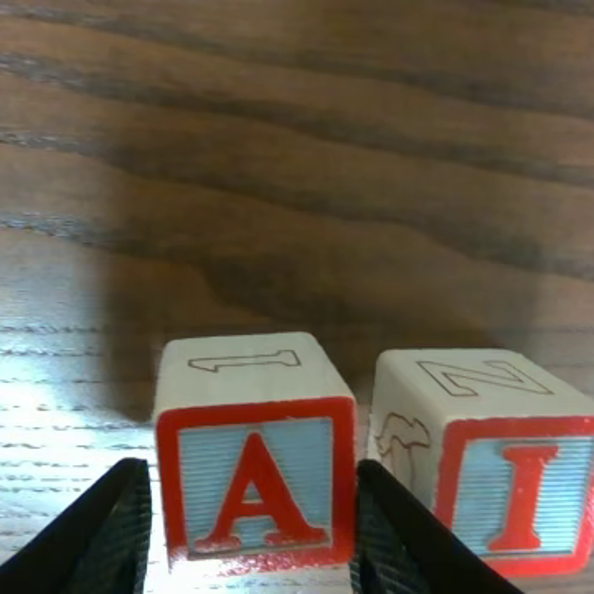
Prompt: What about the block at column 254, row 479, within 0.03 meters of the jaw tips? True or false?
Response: true

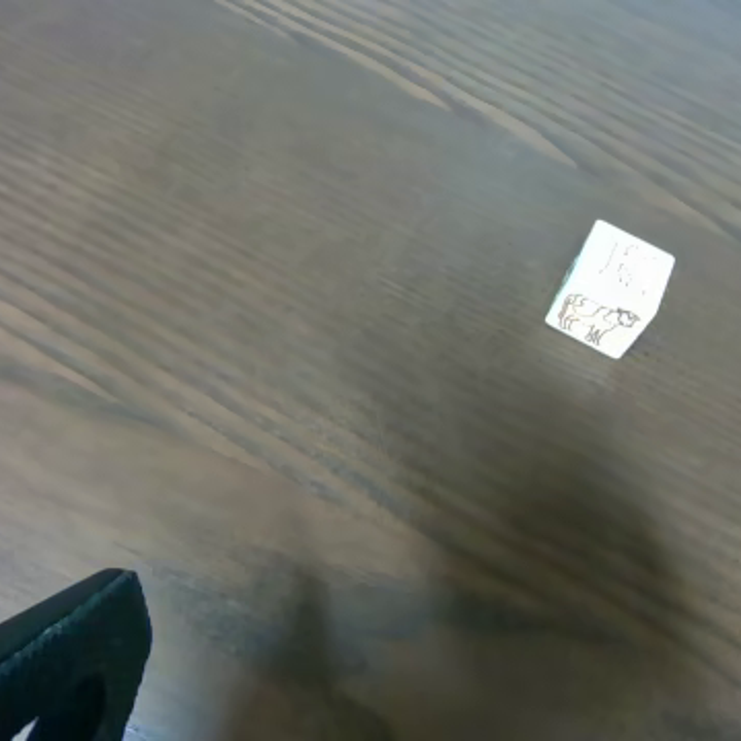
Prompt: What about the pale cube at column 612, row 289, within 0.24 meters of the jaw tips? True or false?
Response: true

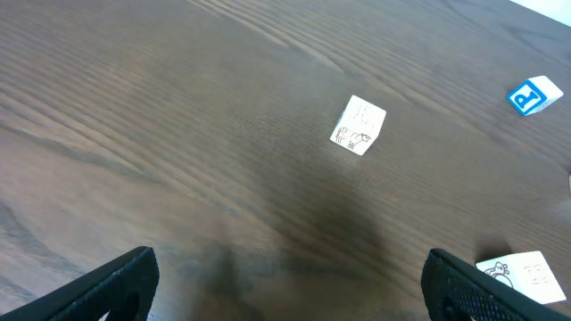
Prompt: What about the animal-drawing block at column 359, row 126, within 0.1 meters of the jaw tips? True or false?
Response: false

